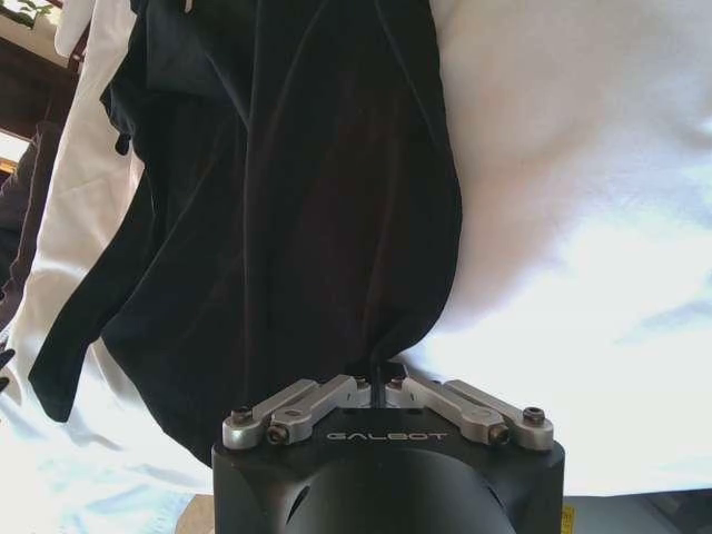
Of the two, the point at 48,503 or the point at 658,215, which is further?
the point at 48,503

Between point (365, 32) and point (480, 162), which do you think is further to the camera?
point (365, 32)

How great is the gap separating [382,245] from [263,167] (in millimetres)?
96

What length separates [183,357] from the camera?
0.32 m

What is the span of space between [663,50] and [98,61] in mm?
753

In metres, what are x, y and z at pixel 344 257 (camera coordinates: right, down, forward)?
(-0.003, -0.008, 0.235)

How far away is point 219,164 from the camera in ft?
1.09

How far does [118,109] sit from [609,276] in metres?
0.45

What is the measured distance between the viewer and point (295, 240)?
0.26 m

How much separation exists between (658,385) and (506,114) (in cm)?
13.0

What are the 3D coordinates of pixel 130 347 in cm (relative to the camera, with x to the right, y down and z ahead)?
(-17.7, 6.1, 34.9)

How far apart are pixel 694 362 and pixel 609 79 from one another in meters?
0.11

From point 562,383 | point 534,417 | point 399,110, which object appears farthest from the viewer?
point 399,110

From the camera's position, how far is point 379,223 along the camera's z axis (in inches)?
8.78

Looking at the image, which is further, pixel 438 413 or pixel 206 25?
pixel 206 25

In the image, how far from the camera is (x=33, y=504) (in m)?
0.54

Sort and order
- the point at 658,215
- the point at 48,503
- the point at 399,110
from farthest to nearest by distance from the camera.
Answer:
the point at 48,503 > the point at 399,110 > the point at 658,215

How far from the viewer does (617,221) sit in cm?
16.4

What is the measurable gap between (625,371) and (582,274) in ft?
0.15

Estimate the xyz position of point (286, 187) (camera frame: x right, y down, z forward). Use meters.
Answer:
(-0.038, -0.050, 0.258)

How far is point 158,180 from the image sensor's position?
1.300 ft

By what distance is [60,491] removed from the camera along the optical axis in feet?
1.68

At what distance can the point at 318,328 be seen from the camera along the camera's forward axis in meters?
0.24
